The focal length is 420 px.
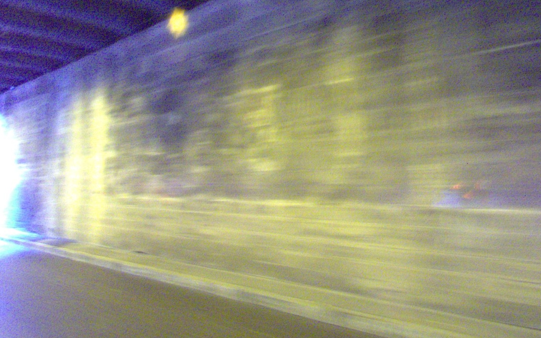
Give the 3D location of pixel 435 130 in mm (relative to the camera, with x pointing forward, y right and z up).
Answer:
(4447, 1730, 387)

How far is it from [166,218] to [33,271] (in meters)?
6.79

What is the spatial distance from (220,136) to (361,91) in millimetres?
2494

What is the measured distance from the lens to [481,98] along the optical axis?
4.16 metres

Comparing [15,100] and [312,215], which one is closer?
[312,215]

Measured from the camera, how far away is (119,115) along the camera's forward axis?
8.93 m

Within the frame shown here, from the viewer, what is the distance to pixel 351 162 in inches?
201

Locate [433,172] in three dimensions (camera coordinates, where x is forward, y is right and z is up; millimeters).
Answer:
(4446, 1711, -40)

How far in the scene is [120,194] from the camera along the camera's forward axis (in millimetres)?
8702

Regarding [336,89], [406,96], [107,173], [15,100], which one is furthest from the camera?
[15,100]

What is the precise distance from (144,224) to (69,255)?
7.05ft

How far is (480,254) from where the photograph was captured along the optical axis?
407cm

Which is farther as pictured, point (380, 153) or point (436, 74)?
point (380, 153)

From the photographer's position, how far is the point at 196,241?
697 cm

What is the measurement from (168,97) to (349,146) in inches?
160

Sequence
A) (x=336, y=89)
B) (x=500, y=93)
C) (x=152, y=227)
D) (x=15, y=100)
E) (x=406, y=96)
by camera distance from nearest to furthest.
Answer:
(x=500, y=93)
(x=406, y=96)
(x=336, y=89)
(x=152, y=227)
(x=15, y=100)

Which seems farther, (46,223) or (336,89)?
(46,223)

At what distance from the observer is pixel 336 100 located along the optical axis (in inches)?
209

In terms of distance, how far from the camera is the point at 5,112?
14092 mm

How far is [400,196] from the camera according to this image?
4.67 metres

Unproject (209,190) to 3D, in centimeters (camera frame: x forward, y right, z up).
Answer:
(688, -100, -34)

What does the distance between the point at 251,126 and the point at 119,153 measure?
385 centimetres

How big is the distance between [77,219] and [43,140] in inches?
121
